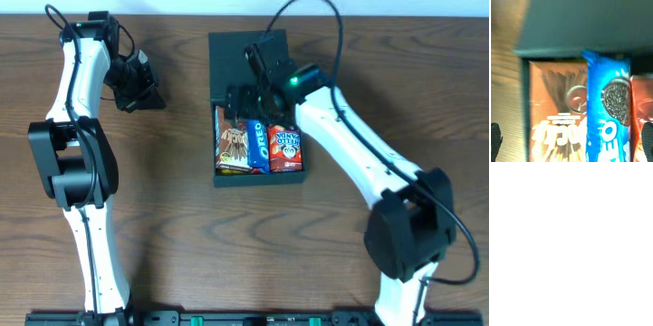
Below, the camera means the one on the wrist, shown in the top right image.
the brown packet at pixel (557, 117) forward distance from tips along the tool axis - 64 millimetres
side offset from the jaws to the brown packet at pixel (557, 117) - 14 millimetres left
